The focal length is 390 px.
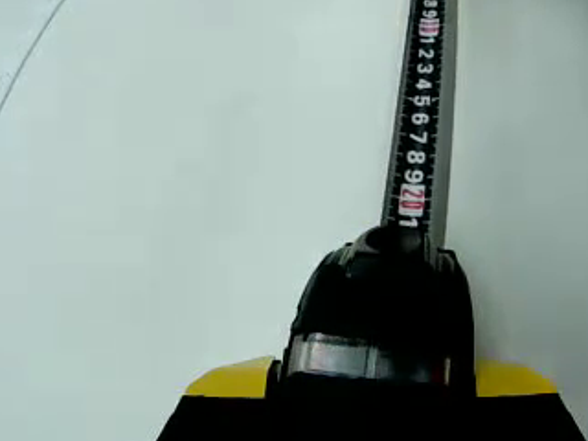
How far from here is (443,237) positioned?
0.532ft

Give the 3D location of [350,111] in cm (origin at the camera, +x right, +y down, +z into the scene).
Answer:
(2.8, -5.6, 19.5)

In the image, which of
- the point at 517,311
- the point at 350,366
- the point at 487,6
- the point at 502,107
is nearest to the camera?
the point at 350,366

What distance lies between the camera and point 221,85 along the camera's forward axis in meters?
0.228

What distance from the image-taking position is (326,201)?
18.4cm

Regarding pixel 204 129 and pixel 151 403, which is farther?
pixel 204 129

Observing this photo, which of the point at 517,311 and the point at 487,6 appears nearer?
the point at 517,311

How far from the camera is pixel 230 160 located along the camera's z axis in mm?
207

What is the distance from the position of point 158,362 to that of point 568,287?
0.656ft

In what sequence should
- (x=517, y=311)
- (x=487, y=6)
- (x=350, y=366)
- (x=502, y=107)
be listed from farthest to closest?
1. (x=487, y=6)
2. (x=502, y=107)
3. (x=517, y=311)
4. (x=350, y=366)

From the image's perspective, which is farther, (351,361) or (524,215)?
(524,215)

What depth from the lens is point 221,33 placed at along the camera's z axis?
0.245 m

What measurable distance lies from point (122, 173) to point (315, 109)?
129 millimetres

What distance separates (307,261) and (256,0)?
0.623 ft

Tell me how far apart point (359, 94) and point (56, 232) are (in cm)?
22.1

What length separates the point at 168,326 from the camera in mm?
191

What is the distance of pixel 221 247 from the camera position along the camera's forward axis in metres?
0.194

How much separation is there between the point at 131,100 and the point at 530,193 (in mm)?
255

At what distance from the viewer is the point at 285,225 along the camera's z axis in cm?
18.7

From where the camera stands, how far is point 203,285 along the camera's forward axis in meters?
0.191

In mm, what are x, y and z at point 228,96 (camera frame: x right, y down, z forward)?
(-41, -72, 223)

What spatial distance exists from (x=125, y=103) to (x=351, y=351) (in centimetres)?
24.2

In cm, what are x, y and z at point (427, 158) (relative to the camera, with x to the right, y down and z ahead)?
(6.2, -2.8, 17.2)
